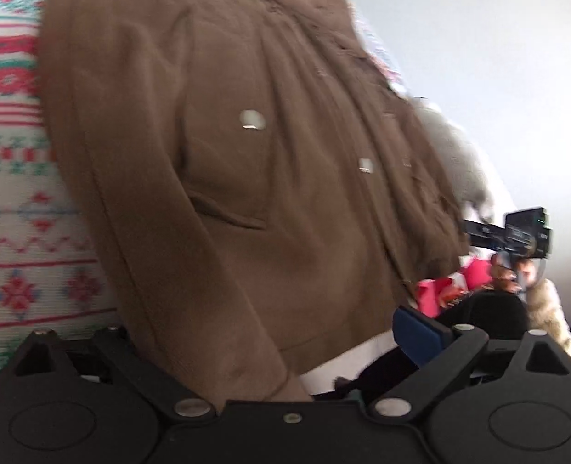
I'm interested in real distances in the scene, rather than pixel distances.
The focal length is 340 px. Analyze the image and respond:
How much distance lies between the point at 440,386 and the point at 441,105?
1.552 m

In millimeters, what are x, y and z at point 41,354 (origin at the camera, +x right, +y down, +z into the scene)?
(-71, 36, 76)

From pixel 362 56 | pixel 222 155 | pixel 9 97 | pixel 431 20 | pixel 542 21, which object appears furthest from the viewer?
pixel 431 20

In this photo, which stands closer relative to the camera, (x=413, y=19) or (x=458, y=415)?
(x=458, y=415)

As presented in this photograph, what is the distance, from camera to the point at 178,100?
0.179 m

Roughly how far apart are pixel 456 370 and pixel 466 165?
1.907ft

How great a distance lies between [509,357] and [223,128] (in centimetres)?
18.8

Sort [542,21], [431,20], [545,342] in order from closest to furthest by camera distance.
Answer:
[545,342] → [542,21] → [431,20]

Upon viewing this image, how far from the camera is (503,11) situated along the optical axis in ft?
3.383

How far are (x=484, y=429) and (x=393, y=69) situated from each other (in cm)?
93.8

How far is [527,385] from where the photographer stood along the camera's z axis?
0.187 ft

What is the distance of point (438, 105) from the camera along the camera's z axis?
1.345 metres

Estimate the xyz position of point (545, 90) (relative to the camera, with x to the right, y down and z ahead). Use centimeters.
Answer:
(107.2, -58.3, 101.4)

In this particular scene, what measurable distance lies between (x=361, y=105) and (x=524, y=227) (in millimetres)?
331

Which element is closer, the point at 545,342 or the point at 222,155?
the point at 545,342

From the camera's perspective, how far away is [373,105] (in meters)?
0.430

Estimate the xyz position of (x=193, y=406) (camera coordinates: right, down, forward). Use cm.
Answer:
(-1.9, 3.6, 6.1)

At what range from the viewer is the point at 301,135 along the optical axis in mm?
257

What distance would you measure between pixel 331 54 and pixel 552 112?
1.253m

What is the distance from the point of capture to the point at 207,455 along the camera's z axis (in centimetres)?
4.8

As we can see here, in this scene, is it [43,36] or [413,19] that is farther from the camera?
[413,19]

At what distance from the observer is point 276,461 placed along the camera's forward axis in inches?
1.86

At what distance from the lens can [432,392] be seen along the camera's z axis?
64mm
